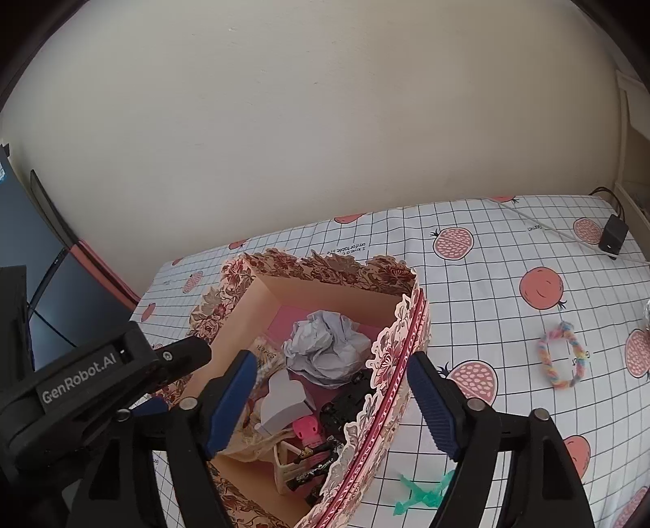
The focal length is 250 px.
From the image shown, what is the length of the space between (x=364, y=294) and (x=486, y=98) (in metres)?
0.393

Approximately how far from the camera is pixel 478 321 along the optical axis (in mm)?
244

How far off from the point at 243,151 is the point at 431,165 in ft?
1.239

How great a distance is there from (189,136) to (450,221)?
22.29 inches

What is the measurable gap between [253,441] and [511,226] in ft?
1.465

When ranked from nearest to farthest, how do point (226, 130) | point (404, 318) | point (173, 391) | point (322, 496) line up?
1. point (322, 496)
2. point (404, 318)
3. point (173, 391)
4. point (226, 130)

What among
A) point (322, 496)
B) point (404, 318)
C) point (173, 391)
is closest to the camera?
point (322, 496)

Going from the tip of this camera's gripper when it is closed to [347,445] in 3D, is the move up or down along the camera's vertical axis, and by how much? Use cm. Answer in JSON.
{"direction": "down", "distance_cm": 5.6}

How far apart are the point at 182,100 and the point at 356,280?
21.04 inches

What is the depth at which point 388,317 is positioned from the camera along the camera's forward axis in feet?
0.827

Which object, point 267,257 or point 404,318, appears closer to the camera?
point 404,318

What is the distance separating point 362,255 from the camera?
383mm

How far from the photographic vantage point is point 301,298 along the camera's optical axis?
32.1 cm

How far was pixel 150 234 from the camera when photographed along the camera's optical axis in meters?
0.711

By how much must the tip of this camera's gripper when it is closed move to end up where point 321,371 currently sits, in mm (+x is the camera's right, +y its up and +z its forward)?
(-8, -48, 107)

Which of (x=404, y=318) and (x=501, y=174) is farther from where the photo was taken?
(x=501, y=174)

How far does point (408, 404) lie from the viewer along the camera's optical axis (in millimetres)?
220

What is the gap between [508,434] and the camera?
2.14 inches

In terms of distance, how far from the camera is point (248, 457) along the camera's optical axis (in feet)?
0.694

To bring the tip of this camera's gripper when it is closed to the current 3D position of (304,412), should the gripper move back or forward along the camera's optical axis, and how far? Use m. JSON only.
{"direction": "forward", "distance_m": 0.093}

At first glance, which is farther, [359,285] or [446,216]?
[446,216]

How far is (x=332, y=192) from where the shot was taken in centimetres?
49.1

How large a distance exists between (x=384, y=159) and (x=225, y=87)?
345 mm

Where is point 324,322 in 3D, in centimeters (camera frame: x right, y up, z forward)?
(-0.4, -4.0, 26.6)

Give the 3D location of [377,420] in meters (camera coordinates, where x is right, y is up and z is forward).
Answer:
(0.033, -0.090, 0.148)

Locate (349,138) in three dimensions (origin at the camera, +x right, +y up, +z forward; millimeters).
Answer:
(39, 266, 396)

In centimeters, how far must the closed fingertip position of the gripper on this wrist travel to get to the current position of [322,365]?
11.8
